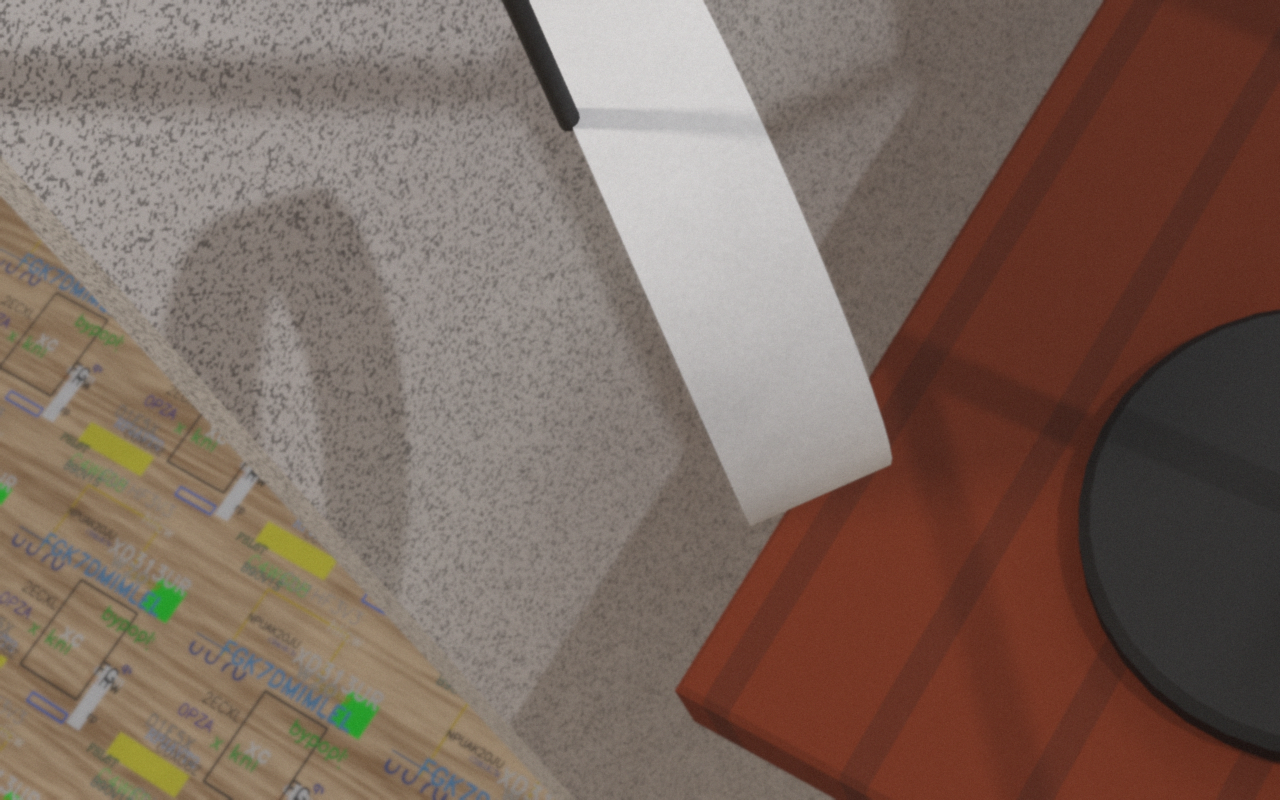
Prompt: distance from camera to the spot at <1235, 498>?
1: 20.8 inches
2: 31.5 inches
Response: 1

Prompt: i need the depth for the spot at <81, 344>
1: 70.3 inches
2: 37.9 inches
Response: 1

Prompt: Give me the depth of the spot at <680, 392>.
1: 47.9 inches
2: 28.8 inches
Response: 2

